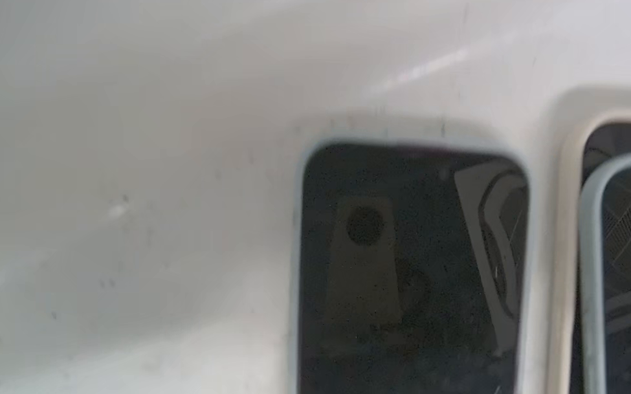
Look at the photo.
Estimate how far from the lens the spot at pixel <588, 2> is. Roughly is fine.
12 cm
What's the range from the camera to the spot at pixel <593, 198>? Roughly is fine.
12 cm
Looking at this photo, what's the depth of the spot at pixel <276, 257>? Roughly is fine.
14 cm
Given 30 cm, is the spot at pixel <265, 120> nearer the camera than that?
yes
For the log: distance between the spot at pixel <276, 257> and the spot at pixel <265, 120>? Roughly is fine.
4 cm
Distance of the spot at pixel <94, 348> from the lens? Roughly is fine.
14 cm
